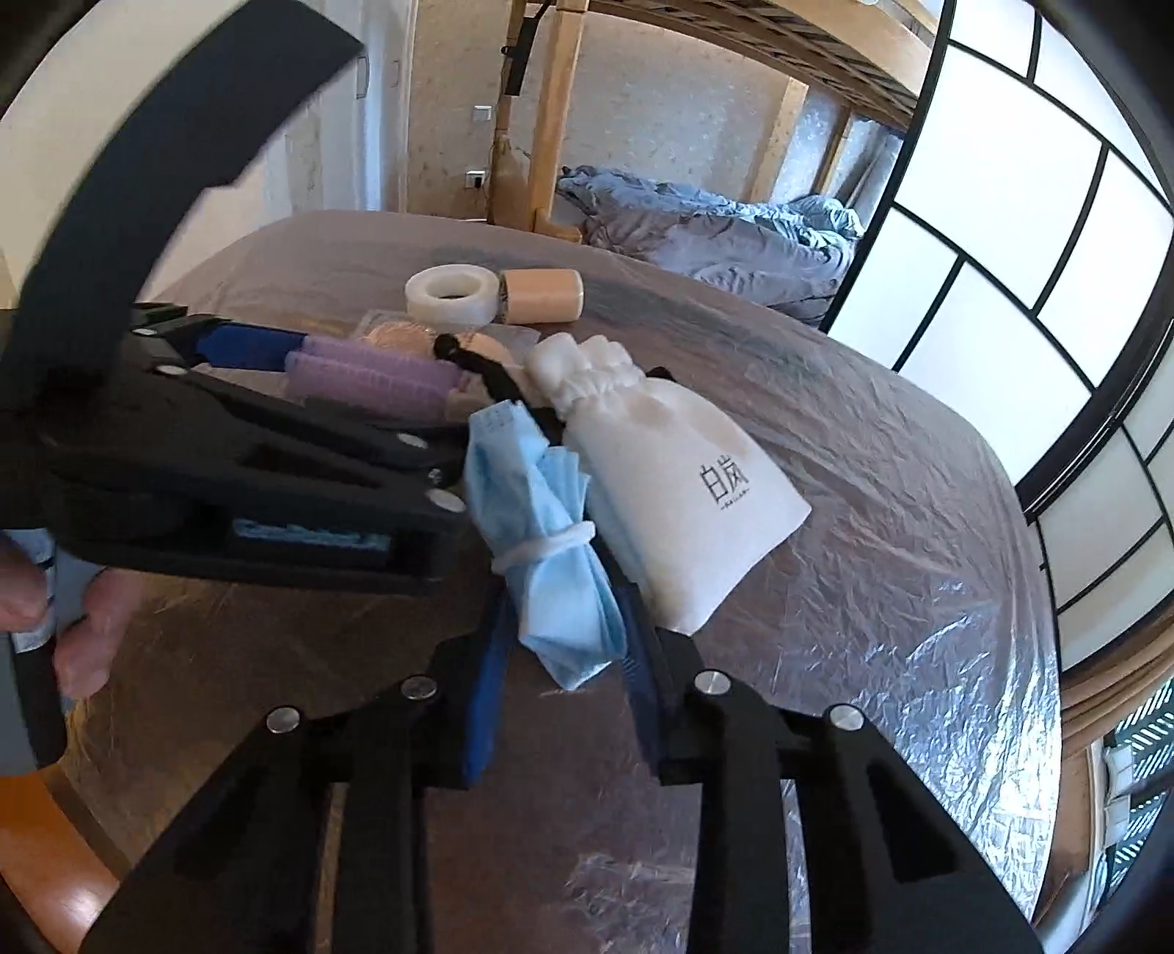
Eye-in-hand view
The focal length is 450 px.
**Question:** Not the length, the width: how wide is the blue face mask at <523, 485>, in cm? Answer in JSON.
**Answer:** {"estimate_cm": 2.5}

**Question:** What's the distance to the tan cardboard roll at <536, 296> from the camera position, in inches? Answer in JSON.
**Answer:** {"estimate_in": 8.1}

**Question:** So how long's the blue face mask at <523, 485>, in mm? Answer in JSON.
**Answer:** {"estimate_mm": 73}

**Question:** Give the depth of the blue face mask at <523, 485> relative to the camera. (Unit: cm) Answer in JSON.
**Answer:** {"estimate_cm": 10.6}

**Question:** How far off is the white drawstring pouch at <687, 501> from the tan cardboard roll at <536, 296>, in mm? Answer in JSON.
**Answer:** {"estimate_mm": 137}

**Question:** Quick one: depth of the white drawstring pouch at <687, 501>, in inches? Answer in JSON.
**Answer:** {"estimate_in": 4.8}

